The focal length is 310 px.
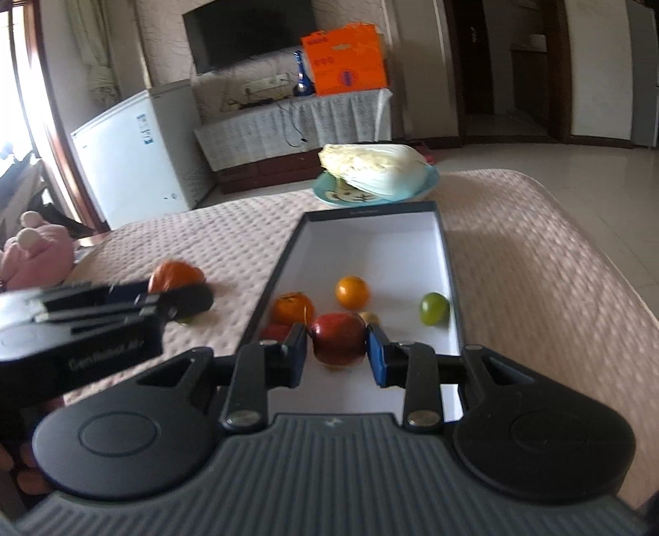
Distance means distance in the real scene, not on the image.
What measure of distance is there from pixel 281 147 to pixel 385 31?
106.9 cm

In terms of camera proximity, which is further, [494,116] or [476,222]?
[494,116]

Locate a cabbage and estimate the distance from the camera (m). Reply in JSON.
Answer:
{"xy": [374, 171], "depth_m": 0.427}

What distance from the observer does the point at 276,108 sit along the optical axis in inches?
62.57

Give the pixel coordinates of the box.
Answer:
(444, 265)

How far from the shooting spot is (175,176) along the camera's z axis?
1684 millimetres

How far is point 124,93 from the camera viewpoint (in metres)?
1.85

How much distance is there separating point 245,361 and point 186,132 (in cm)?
214.1

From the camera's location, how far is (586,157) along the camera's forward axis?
160.8 cm

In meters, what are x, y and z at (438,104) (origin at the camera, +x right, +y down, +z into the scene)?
(0.749, -1.116, 1.799)

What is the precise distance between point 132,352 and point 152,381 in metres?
0.05

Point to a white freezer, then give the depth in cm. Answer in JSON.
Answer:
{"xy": [139, 153], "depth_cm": 157.5}

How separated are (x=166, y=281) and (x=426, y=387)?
0.16 m

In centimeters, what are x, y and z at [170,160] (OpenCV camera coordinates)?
(-97.7, -64.2, 161.4)

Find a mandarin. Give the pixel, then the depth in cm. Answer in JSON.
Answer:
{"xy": [293, 308], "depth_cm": 27.6}

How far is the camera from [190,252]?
47.3 centimetres

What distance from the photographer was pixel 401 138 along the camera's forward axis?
194.4 centimetres

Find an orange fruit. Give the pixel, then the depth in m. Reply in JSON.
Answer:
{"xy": [352, 292], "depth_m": 0.283}

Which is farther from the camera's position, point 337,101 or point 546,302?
point 337,101

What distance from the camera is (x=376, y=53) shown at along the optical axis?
1314 mm

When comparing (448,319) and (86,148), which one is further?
(86,148)

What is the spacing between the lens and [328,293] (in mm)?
326

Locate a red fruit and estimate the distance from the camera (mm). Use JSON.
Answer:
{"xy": [338, 342], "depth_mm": 125}
